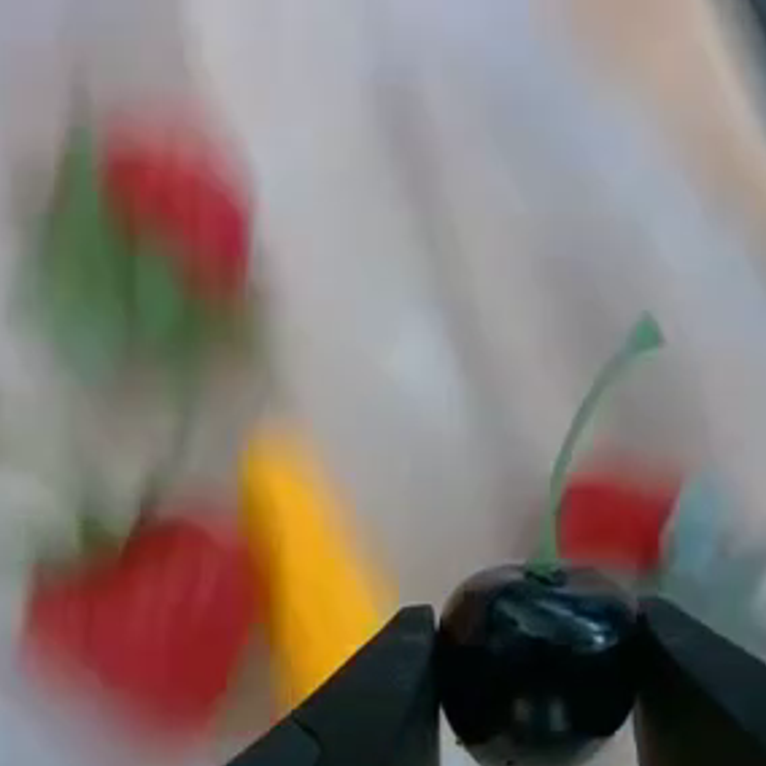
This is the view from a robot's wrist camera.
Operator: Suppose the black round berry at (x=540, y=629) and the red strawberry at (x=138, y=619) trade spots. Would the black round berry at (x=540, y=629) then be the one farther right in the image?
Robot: no
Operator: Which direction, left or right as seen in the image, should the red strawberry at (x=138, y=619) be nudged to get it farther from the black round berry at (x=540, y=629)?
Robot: left
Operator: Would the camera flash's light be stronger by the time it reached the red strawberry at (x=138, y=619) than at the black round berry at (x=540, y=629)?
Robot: no
